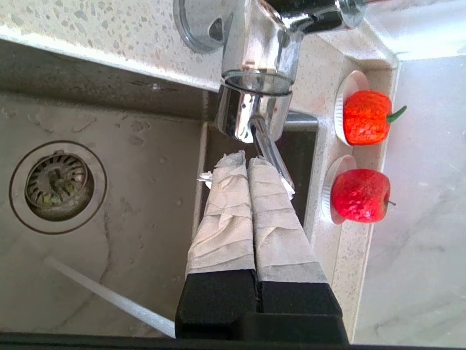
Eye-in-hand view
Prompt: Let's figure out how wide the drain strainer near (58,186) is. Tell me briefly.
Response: It measures about 0.109 m.

